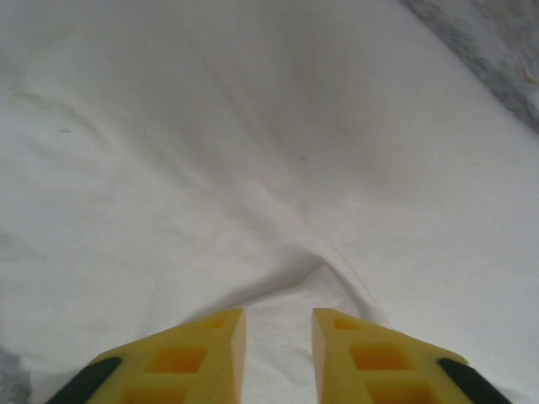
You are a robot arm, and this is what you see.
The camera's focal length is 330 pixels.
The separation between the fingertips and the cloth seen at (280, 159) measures 6.6 cm.
